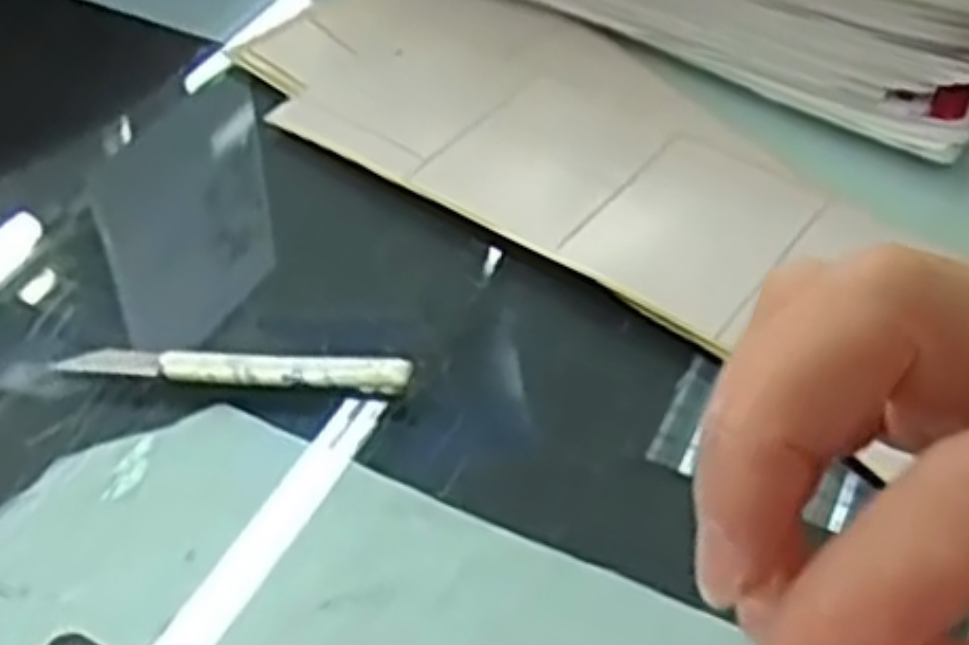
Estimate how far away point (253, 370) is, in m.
0.41
